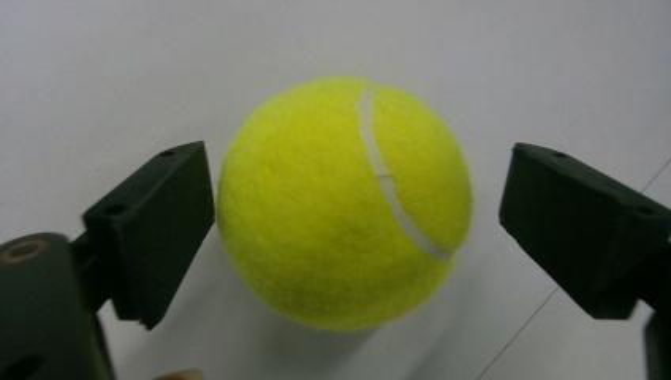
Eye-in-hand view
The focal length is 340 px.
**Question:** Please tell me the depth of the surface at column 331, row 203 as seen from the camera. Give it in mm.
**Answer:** 65 millimeters.

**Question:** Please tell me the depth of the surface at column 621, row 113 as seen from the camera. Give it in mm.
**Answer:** 153 millimeters.

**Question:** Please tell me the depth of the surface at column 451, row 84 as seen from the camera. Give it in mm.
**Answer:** 143 millimeters.

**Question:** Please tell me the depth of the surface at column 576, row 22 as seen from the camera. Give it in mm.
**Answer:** 159 millimeters.

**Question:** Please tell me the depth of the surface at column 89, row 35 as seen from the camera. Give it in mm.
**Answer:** 127 millimeters.

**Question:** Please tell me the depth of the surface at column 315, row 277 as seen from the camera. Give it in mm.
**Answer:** 69 millimeters.

